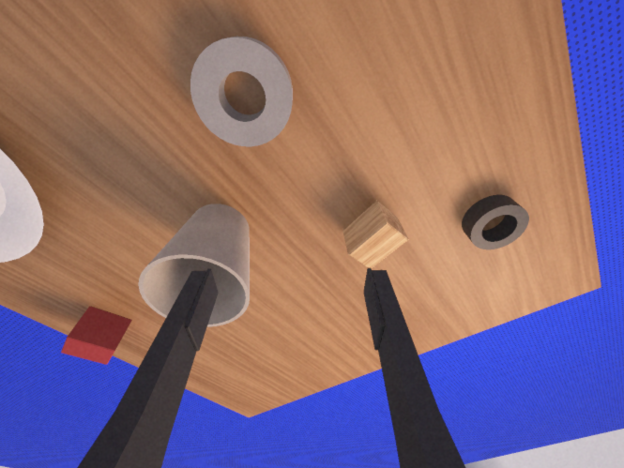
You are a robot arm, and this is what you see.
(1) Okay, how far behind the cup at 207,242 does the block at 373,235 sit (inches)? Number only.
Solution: 1.6
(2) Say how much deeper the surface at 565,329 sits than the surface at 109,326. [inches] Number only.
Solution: 58.4
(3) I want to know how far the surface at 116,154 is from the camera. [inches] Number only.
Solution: 9.1
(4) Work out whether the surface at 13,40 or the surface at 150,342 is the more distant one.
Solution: surface at 150,342
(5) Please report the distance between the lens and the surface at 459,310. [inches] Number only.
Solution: 14.8
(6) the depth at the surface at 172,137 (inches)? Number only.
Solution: 8.8
